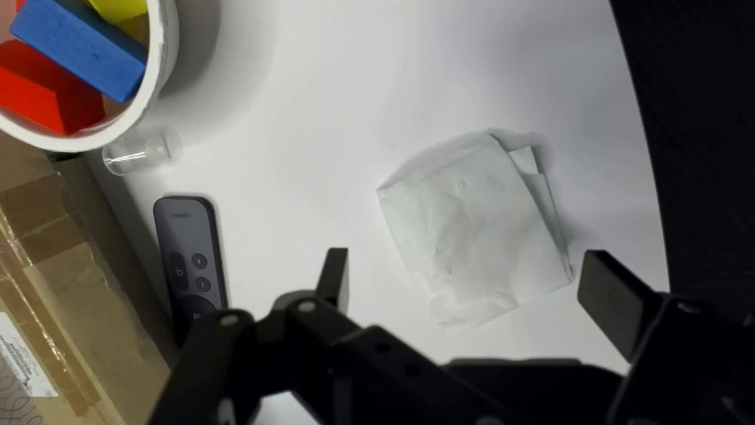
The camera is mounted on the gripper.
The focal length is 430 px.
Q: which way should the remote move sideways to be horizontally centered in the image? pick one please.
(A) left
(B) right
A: B
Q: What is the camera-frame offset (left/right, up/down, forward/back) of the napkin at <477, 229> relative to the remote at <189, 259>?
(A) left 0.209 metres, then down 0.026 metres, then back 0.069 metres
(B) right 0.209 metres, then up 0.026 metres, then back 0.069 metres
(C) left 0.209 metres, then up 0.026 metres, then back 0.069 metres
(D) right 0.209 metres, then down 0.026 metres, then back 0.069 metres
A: B
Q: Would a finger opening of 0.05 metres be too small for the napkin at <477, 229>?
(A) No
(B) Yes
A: B
